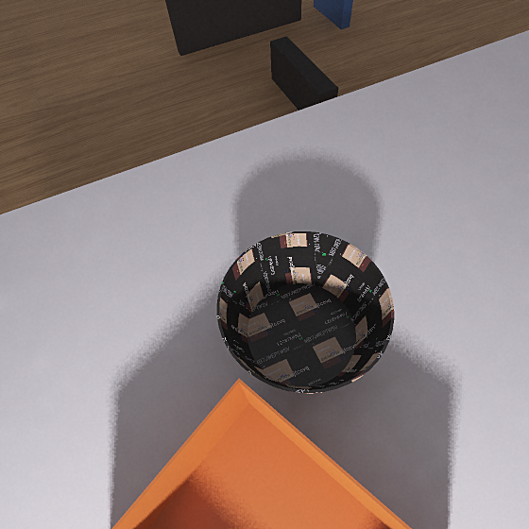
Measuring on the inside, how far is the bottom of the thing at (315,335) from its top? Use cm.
10.6 cm

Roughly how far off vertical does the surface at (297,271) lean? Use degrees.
15°

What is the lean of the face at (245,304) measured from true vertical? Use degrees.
15°

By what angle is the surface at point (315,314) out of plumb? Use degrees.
90°

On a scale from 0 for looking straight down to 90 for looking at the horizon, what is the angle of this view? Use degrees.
31°

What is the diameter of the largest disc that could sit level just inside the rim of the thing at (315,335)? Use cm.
22.2 cm

